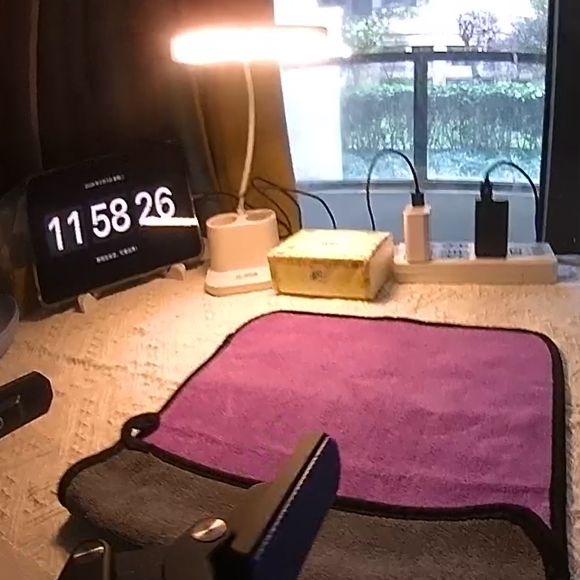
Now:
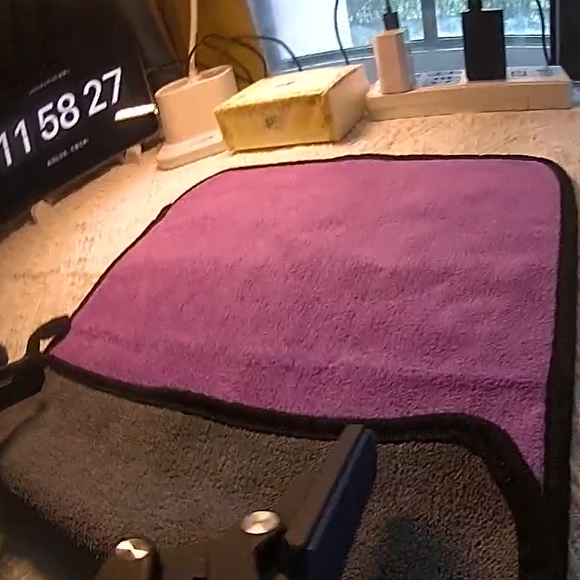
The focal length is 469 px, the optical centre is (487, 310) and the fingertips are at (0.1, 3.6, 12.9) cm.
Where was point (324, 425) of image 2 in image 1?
[412, 511]
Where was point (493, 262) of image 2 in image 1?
[509, 413]
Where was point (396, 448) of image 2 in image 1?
[464, 523]
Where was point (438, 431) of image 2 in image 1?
[489, 513]
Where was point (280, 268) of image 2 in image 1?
[353, 405]
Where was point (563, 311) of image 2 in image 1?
[557, 445]
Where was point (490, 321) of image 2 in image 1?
[511, 451]
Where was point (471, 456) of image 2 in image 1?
[512, 525]
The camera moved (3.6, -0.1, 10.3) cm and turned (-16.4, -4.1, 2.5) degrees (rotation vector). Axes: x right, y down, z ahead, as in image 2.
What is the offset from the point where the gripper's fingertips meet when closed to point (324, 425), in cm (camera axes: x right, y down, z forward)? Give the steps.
Same point in image 1: (412, 511)
Lens distortion: significant, but it mostly cancels in the depth
Corrected for the turn = (412, 511) rotated by (16.4, 4.1, -2.5) degrees = (456, 367)
Shift in x = 456 - 324 = 132 px
Pixels from centre = 456 - 487 = -31 px
Depth = (focal length * move right - pixels from centre * move ahead) / shift = (469 * 3.6 - (-31) * 10.3) / 132 = (1688.4 - (-319.3)) / 132 = 2007.7 / 132 = 15.2 cm
Right of the camera ≈ -5.7 cm
Down from the camera ≈ 4.0 cm
From the fingertips = (right, down, depth) - fingertips = (-5.7, 4.0, 15.2) - (0.1, 3.6, 12.9) = (-5.8, 0.4, 2.3) cm
Between the fingers? no
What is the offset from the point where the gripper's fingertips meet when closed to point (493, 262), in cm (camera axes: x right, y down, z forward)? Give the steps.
Same point in image 1: (509, 413)
Lens distortion: small
Corrected for the turn = (509, 413) rotated by (16.4, 4.1, -2.5) degrees = (544, 276)
Shift in x = 544 - 493 = 51 px
Pixels from centre = 544 - 487 = 57 px
Depth = (focal length * move right - pixels from centre * move ahead) / shift = (469 * 3.6 - 57 * 10.3) / 51 = (1688.4 - 587.1) / 51 = 1101.3 / 51 = 21.6 cm
Right of the camera = (x - centre x) * depth / focal length = (493 - 487) * 21.6 / 469 = 0.3 cm
Down from the camera = (y - centre y) * depth / focal length = (262 - 310) * 21.6 / 469 = -2.2 cm
From the fingertips = (right, down, depth) - fingertips = (0.3, -2.2, 21.6) - (0.1, 3.6, 12.9) = (0.2, -5.8, 8.7) cm
Between the fingers? no
